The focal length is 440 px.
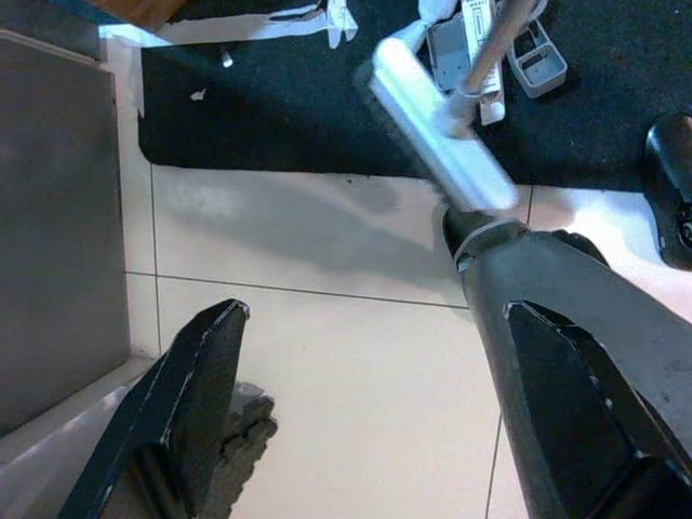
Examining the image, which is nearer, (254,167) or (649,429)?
(649,429)

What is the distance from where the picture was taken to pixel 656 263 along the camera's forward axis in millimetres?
571

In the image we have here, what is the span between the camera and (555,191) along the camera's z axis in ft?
1.900

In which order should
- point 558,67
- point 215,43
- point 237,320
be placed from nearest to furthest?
point 237,320 → point 558,67 → point 215,43

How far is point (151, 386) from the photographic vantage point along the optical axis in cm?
7.4

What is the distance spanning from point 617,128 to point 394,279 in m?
0.350

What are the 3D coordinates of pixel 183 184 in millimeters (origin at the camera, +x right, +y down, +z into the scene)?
(-265, -114, 704)

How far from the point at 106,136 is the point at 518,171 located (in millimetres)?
633

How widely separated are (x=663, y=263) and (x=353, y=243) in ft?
1.362

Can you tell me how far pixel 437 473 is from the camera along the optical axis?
2.304 ft

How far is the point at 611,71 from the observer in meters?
0.537

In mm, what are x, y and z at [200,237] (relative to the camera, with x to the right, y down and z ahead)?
(-242, -30, 717)

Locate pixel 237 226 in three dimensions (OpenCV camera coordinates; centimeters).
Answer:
(-17.6, -4.6, 69.7)

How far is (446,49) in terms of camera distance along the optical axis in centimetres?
56.4

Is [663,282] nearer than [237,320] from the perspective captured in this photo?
No

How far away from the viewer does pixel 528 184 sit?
0.584m

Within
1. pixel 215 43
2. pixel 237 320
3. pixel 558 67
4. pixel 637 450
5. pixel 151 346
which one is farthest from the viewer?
pixel 151 346

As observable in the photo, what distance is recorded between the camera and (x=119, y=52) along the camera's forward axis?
0.674 m

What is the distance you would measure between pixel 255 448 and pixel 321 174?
468mm

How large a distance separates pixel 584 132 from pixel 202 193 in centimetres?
55.3

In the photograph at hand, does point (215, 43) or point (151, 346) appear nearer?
point (215, 43)

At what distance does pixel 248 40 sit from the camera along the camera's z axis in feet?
2.049

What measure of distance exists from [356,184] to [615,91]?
348 millimetres
